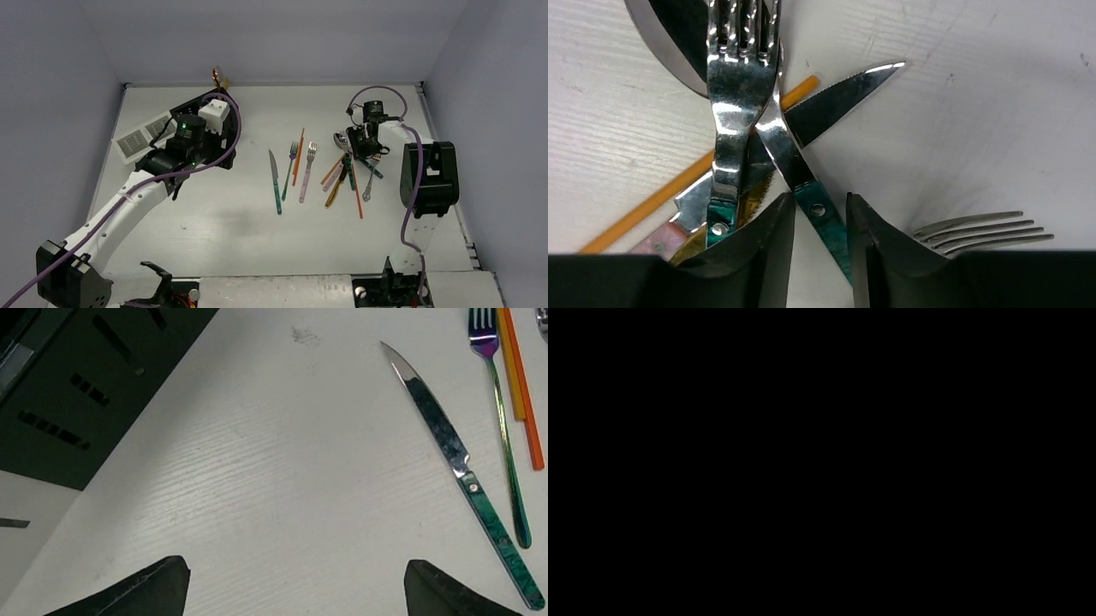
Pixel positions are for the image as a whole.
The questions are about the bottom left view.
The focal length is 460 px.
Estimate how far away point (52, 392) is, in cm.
23.5
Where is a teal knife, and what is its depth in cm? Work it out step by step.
Position in the image: (464, 472)
Edge pixels: (399, 354), (540, 608)
Size in pixels = sqrt((540 - 399)**2 + (608 - 354)**2) = 291 px
Physical size ~ 21.9 cm
Depth = focal length * physical size / size in pixels = 460 * 21.9 / 291 = 34.6 cm
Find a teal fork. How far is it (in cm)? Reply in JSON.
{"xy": [500, 426], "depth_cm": 35.1}
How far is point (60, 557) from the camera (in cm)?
33.3
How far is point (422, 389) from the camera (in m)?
0.349
